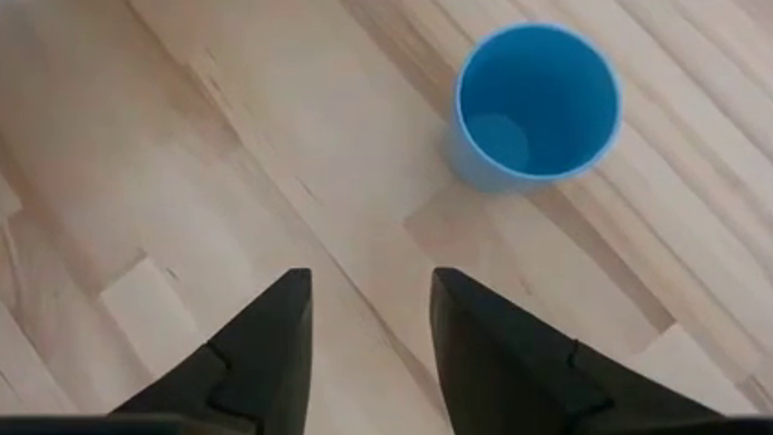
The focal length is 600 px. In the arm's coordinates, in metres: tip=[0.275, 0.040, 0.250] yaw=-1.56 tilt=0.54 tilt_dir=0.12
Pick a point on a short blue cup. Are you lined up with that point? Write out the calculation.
Short blue cup: at (538, 100)
Where the gripper would land: (368, 295)
Gap right in the picture ≈ 0.100 m
Gap up in the picture ≈ 0.113 m
Picture right, in the arm's axes = (cos(yaw), sin(yaw)) = (cos(-1.56), sin(-1.56)) = (0.011, -1.000)
Picture up, in the arm's axes = (-sin(yaw), cos(yaw)) = (1.000, 0.011)
Move = gap right × picture right + gap up × picture up = 0.100 × (0.011, -1.000) + 0.113 × (1.000, 0.011) = (0.114, -0.099) m
Target = tip + move = (0.275, 0.040) + (0.114, -0.099) = (0.389, -0.059) m
Length of the move = √(0.114² + (-0.099)²) = 0.151 m
Lined up (within 0.02 m)? 0.151 ≥ 0.02, so no
